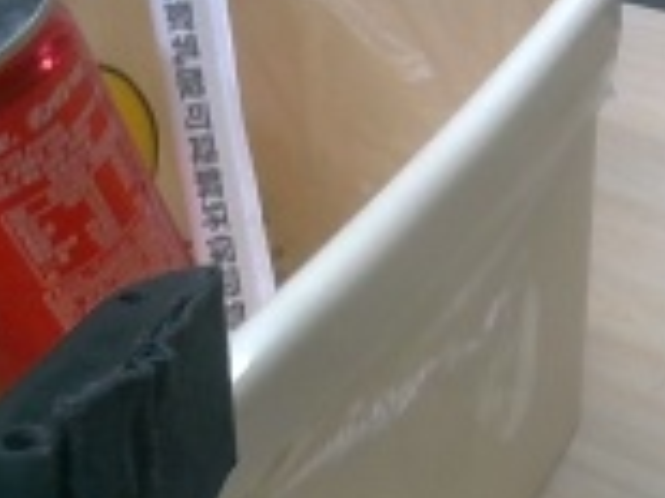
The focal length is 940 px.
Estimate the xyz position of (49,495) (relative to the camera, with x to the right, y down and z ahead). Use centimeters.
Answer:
(-1.9, 1.7, 6.7)

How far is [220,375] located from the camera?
9.6 cm

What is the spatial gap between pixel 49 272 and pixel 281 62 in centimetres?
10.6

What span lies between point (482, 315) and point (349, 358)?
43 millimetres

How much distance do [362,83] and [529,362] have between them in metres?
0.093

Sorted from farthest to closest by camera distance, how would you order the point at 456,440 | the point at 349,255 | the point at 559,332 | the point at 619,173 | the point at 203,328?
1. the point at 619,173
2. the point at 559,332
3. the point at 456,440
4. the point at 349,255
5. the point at 203,328

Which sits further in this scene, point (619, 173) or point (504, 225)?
point (619, 173)

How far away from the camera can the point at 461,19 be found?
0.722ft

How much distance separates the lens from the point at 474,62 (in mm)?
227

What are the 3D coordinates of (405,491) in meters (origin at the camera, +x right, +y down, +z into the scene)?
(0.015, 0.047, 0.180)

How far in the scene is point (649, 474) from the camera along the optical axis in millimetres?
255

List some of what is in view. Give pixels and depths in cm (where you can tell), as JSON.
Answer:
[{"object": "cream square tub", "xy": [426, 298], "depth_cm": 15.1}, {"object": "white wrapped straw", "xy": [190, 15]}]

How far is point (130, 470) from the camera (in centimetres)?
7.8

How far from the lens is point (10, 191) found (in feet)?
0.598

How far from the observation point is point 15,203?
18.4cm

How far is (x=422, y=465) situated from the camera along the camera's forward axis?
0.182m

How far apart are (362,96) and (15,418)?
0.200 meters

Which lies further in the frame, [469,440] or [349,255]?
[469,440]
